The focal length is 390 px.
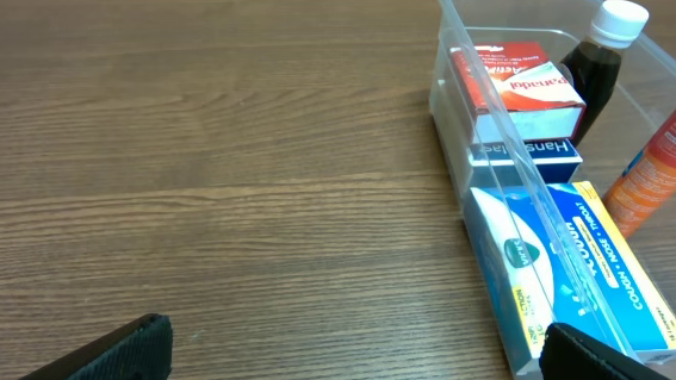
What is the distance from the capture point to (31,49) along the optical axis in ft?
1.38

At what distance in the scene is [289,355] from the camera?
20.9 cm

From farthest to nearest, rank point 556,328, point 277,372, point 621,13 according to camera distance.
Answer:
1. point 621,13
2. point 277,372
3. point 556,328

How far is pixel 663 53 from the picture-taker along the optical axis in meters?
0.24

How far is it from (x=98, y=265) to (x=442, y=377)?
0.712 feet

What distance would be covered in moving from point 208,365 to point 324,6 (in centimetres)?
44.9

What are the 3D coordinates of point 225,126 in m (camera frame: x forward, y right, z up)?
(0.339, -0.096, 0.054)

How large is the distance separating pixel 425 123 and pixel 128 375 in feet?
1.02

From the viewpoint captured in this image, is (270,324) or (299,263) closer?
(270,324)

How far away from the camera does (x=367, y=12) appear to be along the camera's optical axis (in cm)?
49.6

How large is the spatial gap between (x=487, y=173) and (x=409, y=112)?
127 millimetres

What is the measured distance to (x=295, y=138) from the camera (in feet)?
1.08

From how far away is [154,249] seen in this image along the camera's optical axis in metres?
0.25

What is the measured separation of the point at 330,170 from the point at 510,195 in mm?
133

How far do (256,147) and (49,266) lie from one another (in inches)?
6.27

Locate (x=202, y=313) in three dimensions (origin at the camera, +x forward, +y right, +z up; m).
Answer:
(0.225, -0.078, -0.072)

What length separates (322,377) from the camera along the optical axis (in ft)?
0.66

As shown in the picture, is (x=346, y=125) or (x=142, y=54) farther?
(x=142, y=54)

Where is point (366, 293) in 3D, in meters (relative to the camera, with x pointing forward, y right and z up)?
(0.234, 0.018, -0.063)

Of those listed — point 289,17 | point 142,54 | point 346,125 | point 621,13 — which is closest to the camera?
point 621,13

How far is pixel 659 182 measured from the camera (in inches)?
8.41

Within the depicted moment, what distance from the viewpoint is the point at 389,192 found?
0.29 m

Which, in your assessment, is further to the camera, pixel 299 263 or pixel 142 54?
pixel 142 54
